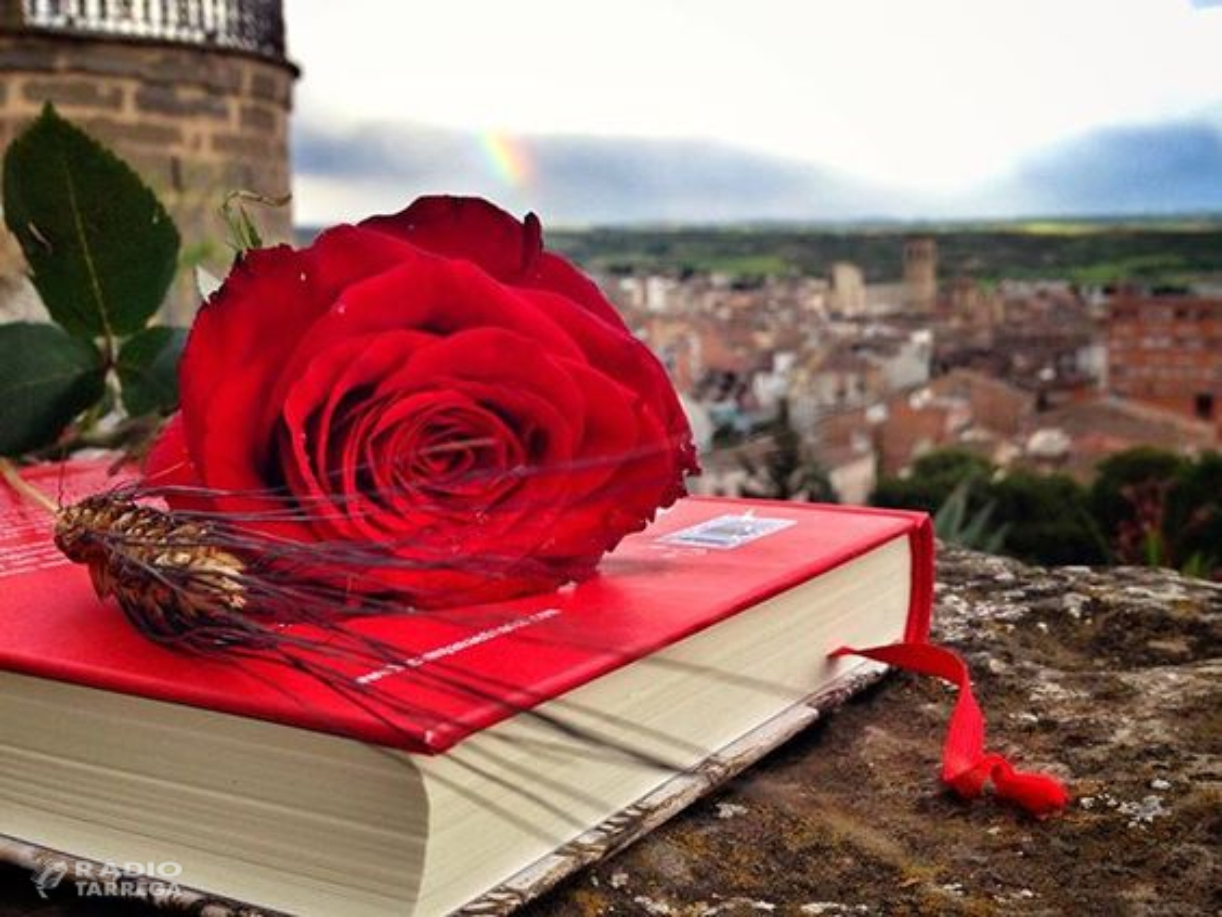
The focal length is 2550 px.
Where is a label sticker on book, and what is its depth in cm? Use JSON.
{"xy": [726, 532], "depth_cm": 59.7}
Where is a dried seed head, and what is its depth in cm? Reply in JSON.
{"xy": [154, 566], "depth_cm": 46.0}
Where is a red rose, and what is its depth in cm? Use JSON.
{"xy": [425, 406], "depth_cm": 48.5}
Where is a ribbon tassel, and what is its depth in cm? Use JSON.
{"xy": [969, 733], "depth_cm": 52.3}
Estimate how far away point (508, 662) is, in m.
0.461
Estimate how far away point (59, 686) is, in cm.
46.8
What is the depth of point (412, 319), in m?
0.497
